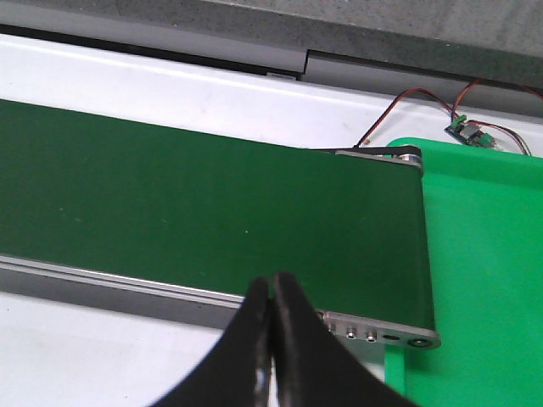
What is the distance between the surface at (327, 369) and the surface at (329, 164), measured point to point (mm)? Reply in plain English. Close to 303 mm.
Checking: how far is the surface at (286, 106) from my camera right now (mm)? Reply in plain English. It's 506 mm away.
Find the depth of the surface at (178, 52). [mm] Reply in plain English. Approximately 542 mm.
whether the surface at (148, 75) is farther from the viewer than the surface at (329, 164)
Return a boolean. true
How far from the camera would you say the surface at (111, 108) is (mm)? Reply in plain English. 479 mm.
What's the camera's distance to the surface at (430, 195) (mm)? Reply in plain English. Approximately 435 mm.
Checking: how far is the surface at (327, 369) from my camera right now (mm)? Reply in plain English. Approximately 69 mm.
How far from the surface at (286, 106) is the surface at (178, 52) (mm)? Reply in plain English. I'd say 162 mm.
